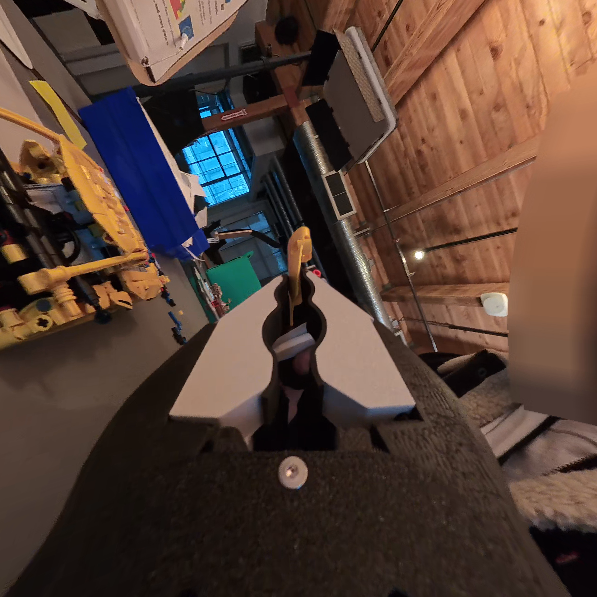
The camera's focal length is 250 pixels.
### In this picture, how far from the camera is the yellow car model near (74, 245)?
about 144 mm

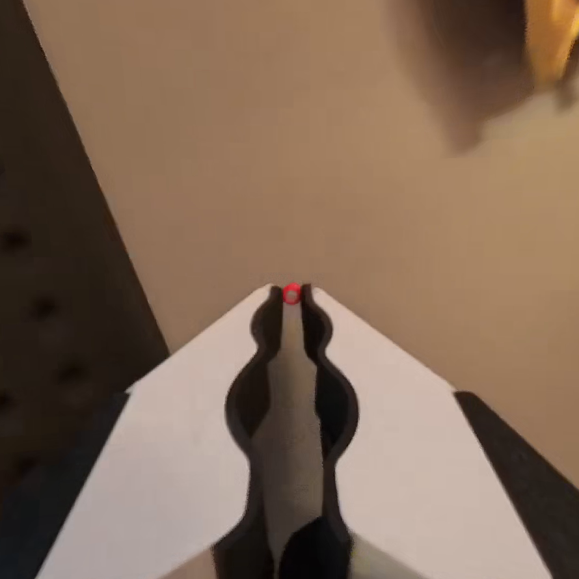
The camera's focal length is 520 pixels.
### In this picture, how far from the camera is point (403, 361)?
about 102 mm

